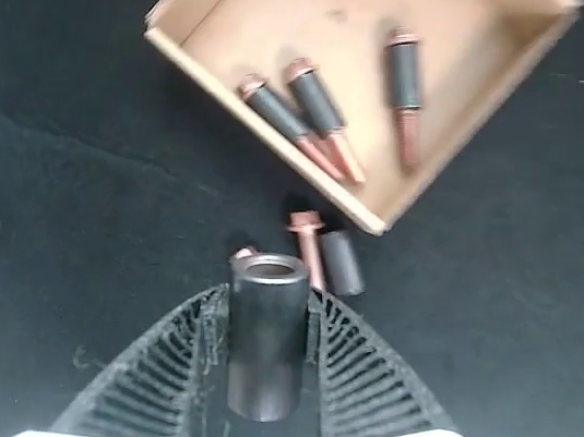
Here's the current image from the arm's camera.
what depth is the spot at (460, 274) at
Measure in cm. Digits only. 28.9
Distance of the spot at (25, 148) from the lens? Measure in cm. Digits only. 28.6
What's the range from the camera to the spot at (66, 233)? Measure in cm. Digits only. 28.5
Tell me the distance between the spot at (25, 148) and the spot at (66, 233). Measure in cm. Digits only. 5.5
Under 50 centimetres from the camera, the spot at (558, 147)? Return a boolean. True
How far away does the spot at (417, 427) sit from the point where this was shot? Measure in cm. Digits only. 8.6
